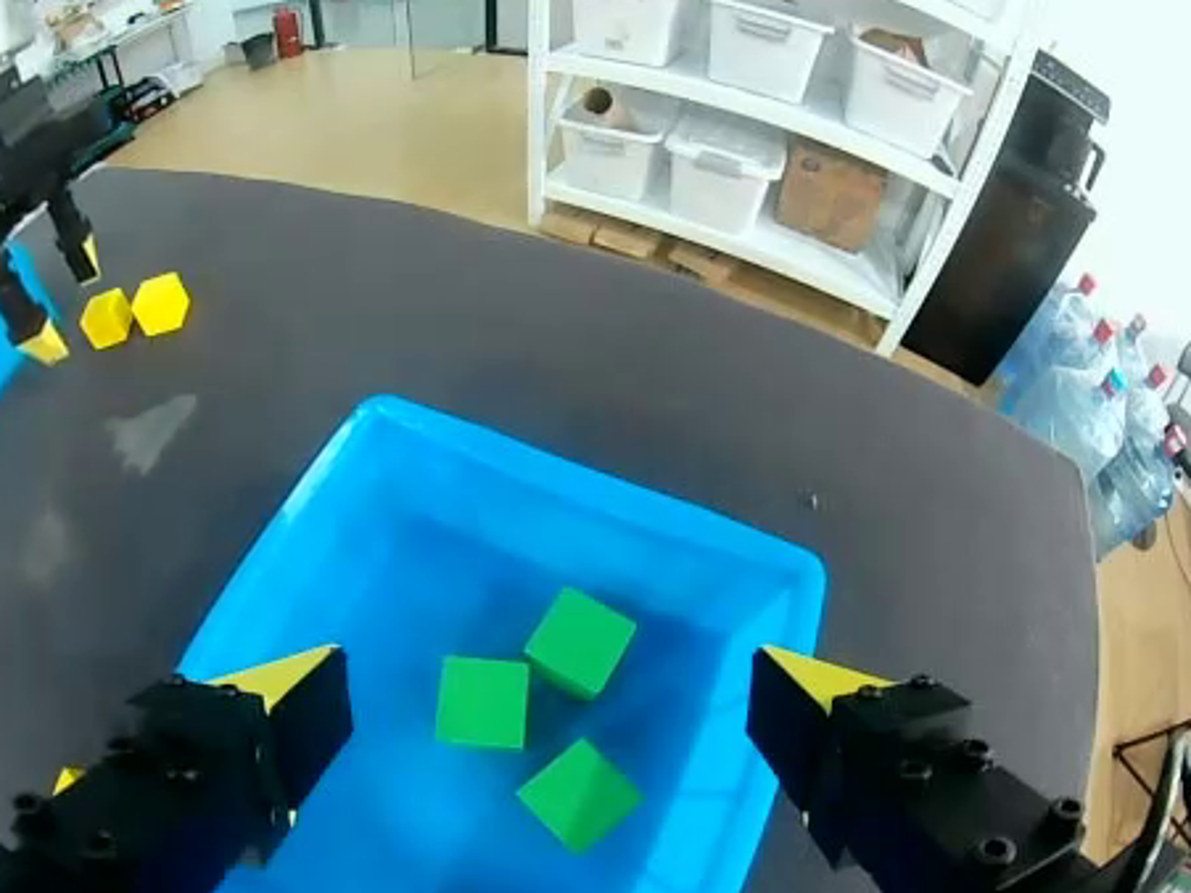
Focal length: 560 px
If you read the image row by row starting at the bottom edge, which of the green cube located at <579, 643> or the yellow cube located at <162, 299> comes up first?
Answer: The green cube
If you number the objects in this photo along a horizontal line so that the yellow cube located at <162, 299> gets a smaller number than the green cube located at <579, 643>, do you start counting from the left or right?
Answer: Left
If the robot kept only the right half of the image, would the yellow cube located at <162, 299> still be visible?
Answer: No
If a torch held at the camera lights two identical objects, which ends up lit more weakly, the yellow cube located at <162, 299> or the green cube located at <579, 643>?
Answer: The yellow cube
